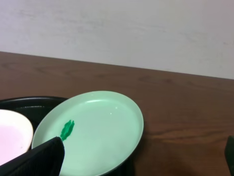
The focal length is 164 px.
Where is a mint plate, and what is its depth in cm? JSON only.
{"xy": [97, 131], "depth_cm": 29.7}
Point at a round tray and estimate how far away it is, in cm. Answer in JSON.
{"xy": [42, 104], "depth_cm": 35.7}
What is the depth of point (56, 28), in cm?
54.8
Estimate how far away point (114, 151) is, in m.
0.264
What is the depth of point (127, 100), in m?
0.326
